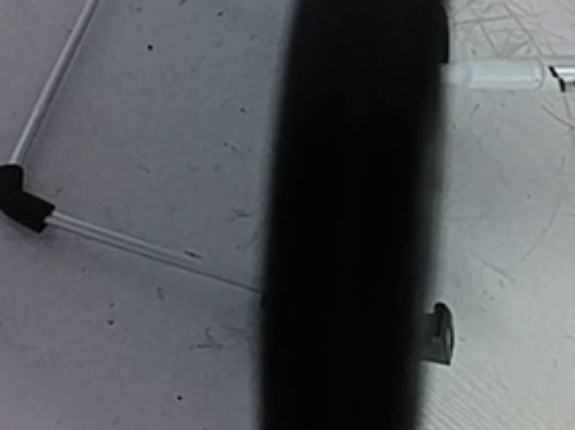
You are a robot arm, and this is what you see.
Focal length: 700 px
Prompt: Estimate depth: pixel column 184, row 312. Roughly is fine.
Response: 24 cm, roughly.

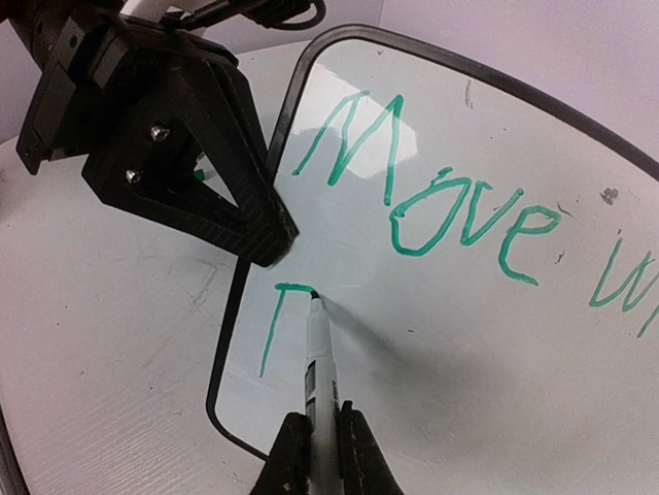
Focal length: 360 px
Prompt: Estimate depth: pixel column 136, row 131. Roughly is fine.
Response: 11 cm, roughly.

